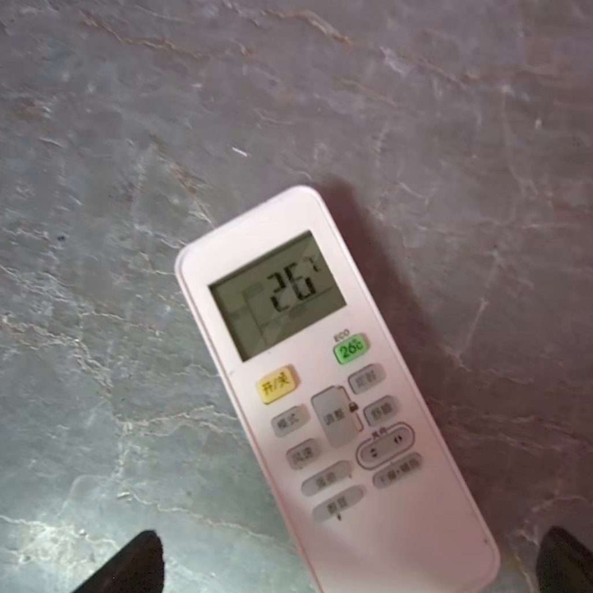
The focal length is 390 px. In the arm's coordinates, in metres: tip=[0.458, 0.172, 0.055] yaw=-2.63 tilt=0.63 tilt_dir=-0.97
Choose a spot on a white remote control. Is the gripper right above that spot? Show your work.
White remote control: at (399, 551)
Going straight down, the gripper lands at: (345, 523)
Gap right in the picture ~ 0.016 m
Gap up in the picture ~ -0.008 m
Picture right, in the arm's axes = (cos(yaw), sin(yaw)) = (cos(-2.63), sin(-2.63)) = (-0.872, -0.490)
Picture up, in the arm's axes = (-sin(yaw), cos(yaw)) = (0.490, -0.872)
Move = gap right * picture right + gap up * picture up = 0.016 * (-0.872, -0.490) + (-0.008) * (0.490, -0.872) = (-0.018, -0.001) m
Goal = tip + move = (0.458, 0.172) + (-0.018, -0.001) = (0.440, 0.171) m
Length of the move = sqrt((-0.018)**2 + (-0.001)**2) = 0.018 m
Lined up (within 0.02 m)? 0.018 < 0.02, so yes
